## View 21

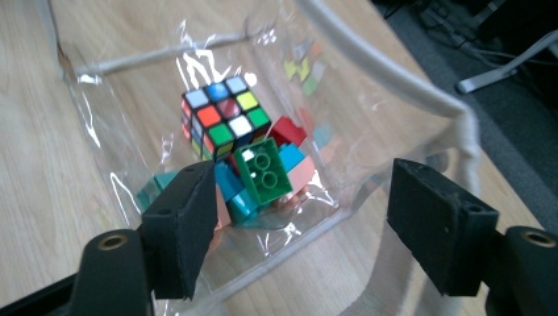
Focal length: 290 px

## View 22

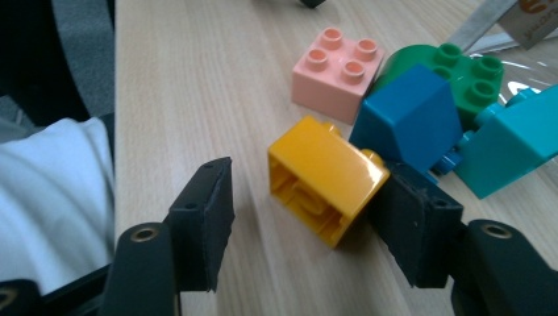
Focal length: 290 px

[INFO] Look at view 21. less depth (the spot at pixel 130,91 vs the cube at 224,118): the cube at 224,118
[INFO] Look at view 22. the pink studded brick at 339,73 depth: 12 cm
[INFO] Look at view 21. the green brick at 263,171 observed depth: 24 cm
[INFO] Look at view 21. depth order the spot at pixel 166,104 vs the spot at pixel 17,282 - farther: the spot at pixel 166,104
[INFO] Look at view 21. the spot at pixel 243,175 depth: 24 cm
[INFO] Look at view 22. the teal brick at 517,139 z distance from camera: 9 cm
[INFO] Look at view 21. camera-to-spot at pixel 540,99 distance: 165 cm
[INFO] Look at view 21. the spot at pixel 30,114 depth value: 25 cm
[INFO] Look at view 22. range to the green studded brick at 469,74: 12 cm
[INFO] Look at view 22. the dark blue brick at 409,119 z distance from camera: 9 cm
